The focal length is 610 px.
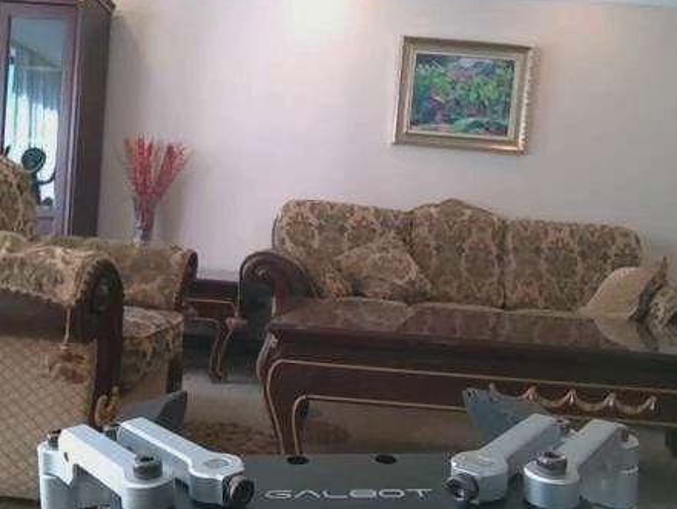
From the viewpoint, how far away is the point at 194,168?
3671 mm

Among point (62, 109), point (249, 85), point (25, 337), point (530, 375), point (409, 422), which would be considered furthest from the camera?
point (249, 85)

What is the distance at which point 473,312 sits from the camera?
234.3 centimetres

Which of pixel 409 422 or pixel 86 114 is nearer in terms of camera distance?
pixel 409 422

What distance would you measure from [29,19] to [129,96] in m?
0.677

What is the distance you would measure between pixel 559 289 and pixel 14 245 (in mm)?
2840

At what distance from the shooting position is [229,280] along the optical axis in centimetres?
286.3

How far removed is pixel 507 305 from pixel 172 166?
209.1 centimetres

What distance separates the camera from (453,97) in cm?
370.6

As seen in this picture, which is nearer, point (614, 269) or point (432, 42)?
point (614, 269)

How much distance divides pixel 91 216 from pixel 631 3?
11.411 feet

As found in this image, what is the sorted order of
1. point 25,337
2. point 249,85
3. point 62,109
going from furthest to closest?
point 249,85 → point 62,109 → point 25,337

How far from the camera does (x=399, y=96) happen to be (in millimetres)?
3698

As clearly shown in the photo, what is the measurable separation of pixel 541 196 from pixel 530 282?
2.106ft

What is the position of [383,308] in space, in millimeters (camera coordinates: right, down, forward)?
(163, 202, 2275)

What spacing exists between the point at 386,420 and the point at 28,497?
1.489 m

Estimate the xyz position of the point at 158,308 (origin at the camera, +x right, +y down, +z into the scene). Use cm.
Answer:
(-64.2, 19.2, 211.7)

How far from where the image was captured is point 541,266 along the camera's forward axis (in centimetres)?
340.2

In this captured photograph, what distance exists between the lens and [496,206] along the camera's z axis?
3743mm

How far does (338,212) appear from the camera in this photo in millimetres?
3423

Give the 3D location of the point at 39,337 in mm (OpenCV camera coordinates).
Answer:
(-677, 188, 1317)

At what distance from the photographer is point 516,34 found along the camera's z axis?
3722 millimetres
